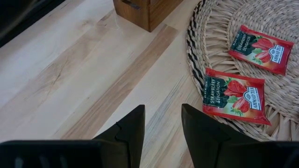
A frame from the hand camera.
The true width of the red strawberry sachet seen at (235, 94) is 2.7 inches.
